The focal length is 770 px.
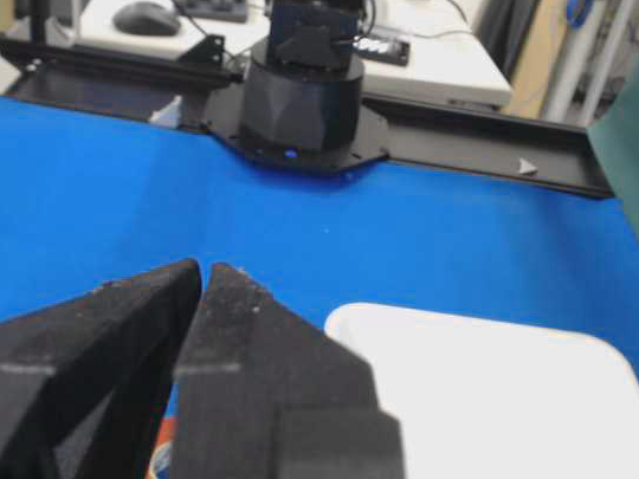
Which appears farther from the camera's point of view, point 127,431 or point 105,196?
point 105,196

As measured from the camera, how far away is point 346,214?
660 millimetres

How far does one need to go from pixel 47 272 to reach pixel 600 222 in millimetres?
480

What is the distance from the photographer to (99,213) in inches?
24.16

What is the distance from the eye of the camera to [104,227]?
0.600 metres

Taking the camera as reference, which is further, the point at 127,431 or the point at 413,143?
the point at 413,143

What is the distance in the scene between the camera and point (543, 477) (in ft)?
1.450

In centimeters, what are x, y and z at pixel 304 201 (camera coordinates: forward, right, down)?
(66.7, -1.3, -3.3)

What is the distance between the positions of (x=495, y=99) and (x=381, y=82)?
0.593ft

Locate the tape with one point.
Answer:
(159,465)

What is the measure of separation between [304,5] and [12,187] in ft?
0.932

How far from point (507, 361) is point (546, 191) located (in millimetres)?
304

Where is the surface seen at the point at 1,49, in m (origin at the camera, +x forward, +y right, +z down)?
(0.857, -0.350, -0.210)

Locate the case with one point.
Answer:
(495,399)

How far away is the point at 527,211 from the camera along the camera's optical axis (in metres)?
0.708

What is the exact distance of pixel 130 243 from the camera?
586mm

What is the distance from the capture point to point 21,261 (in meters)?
0.552

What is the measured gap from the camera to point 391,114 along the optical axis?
2.758 ft

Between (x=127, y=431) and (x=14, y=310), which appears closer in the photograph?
(x=127, y=431)
